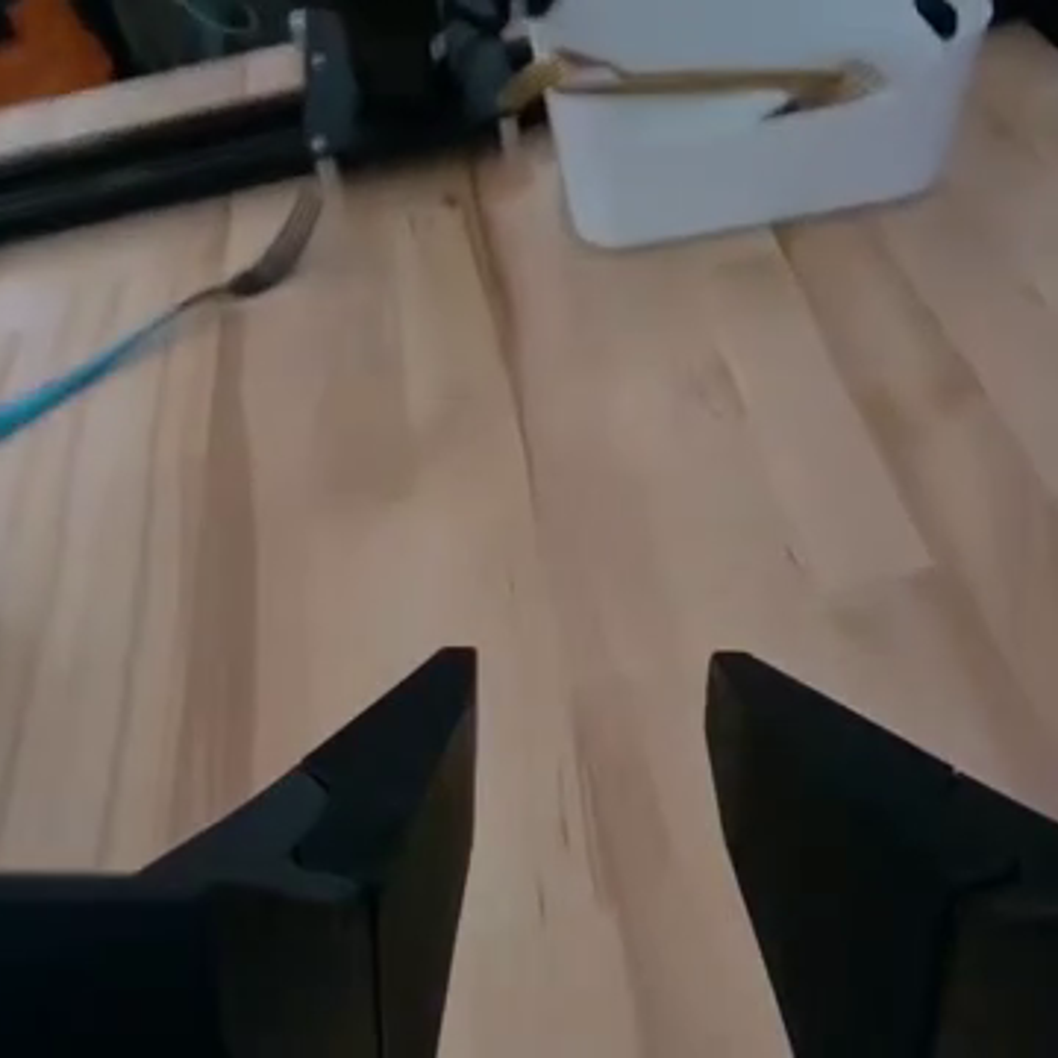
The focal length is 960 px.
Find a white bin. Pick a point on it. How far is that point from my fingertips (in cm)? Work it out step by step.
Where the fingertips would meet: at (611, 704), depth ≈ 11.0 cm
White bin: at (683, 166), depth ≈ 43.1 cm
Forward = object depth − fingertip depth = 43.1 − 11.0 = 32.1 cm
Right of the fingertips ≈ 6.3 cm
Down from the fingertips ≈ -18.8 cm
Straight-line distance = √(forward² + right² + down²) = √(32.1² + 6.3² + (-18.8)²) = 37.7 cm
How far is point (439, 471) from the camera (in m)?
0.395
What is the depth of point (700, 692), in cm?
31.5
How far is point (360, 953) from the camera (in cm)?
5.4
